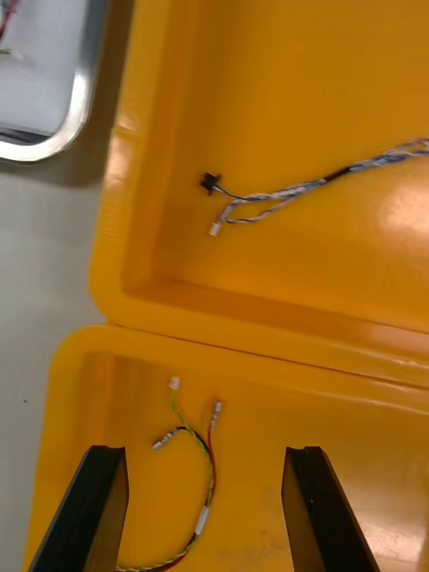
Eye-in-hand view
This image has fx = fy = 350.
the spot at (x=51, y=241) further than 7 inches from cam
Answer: yes
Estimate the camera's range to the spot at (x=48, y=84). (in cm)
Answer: 22.6 centimeters
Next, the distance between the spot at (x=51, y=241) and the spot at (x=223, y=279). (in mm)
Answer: 116 millimeters
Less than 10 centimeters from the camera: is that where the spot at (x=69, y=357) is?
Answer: no
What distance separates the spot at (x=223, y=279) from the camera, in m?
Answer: 0.239 meters
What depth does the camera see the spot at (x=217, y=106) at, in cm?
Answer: 22.4 centimeters
